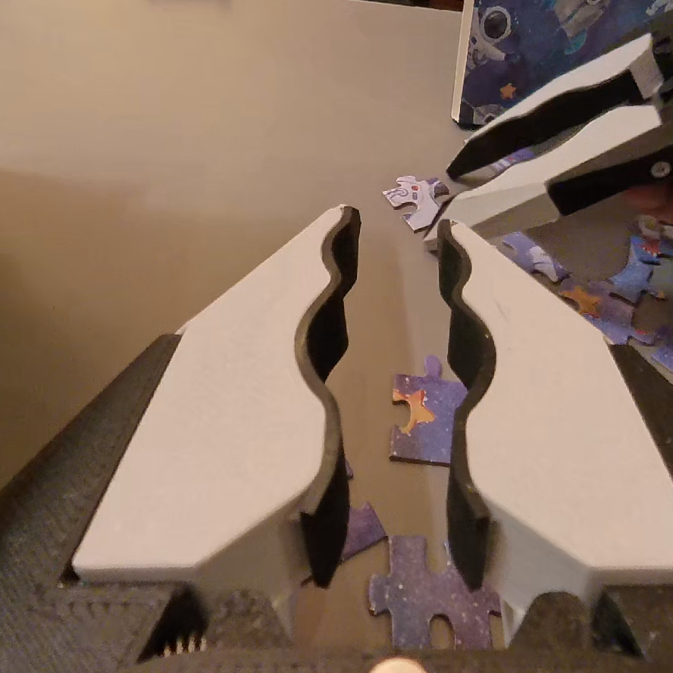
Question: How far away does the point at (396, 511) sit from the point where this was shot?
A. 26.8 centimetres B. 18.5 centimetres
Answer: B. 18.5 centimetres

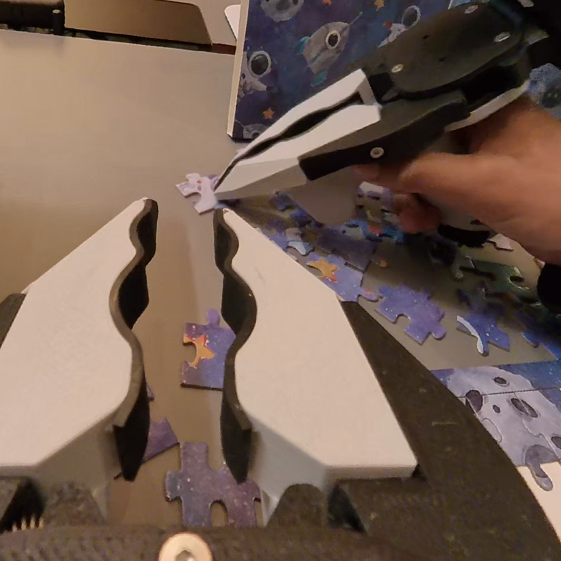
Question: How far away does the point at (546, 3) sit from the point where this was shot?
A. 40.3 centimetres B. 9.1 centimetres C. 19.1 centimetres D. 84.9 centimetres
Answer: C. 19.1 centimetres

